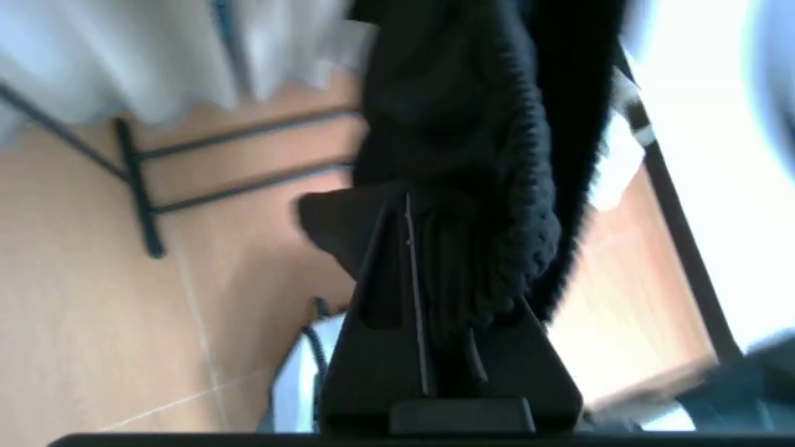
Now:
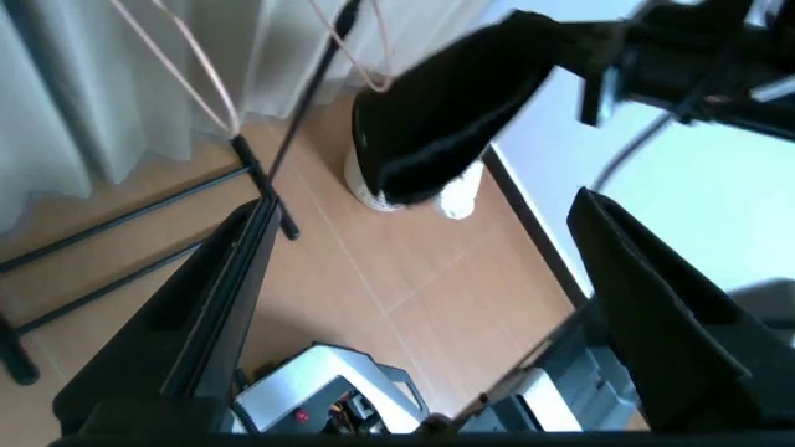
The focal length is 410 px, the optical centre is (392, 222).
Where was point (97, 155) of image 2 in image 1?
[244, 64]
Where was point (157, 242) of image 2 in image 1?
[281, 161]
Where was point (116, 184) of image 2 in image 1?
[257, 97]
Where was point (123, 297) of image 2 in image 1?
[242, 204]
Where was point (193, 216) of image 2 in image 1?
[317, 143]
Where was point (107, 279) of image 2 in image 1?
[233, 185]
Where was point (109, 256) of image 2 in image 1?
[239, 164]
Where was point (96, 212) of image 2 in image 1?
[236, 121]
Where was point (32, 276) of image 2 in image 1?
[177, 166]
